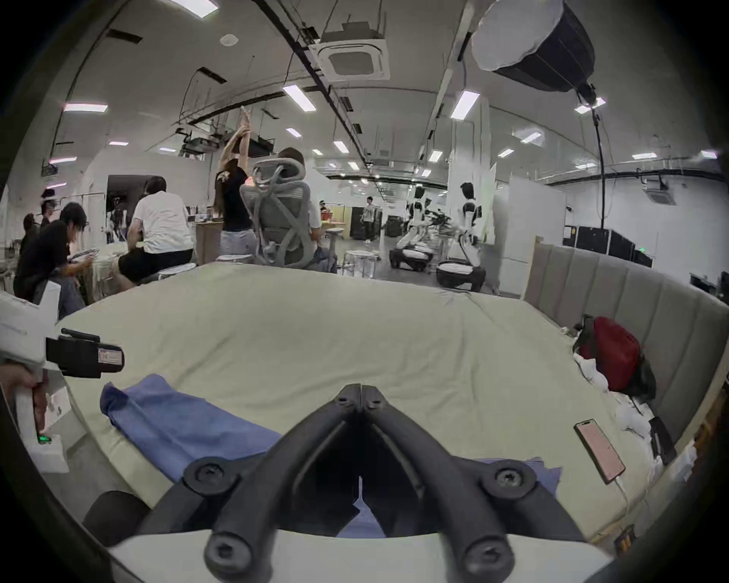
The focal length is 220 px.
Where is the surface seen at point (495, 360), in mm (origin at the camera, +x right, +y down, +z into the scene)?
(340, 179, 478)

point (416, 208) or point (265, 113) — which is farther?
point (265, 113)

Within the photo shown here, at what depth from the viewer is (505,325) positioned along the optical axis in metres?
0.685

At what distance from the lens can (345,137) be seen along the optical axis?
616.8cm

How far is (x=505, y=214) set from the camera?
2.624 metres

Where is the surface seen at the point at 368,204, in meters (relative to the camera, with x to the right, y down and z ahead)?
(0.120, -3.058, 7.157)

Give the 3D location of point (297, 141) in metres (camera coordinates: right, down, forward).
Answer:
(-2.379, -5.337, 6.229)

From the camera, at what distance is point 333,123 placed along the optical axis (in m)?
5.551

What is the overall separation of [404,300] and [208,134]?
7.825 metres

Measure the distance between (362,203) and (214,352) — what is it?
7703mm

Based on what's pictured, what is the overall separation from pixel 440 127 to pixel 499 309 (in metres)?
6.850

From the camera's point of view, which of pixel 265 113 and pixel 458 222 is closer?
pixel 458 222

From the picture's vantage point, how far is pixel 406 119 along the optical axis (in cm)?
539.9

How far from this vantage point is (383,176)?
741.7 centimetres

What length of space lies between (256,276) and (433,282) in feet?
8.688

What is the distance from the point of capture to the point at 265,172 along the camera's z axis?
105.9 cm

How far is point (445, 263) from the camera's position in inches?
116.80

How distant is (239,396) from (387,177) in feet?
27.454

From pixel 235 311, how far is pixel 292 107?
7.429 meters

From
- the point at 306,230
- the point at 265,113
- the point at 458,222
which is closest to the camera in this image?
the point at 306,230

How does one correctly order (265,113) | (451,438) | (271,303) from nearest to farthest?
(451,438) < (271,303) < (265,113)

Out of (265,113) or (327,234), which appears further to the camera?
(265,113)

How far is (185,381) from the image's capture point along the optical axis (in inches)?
11.62
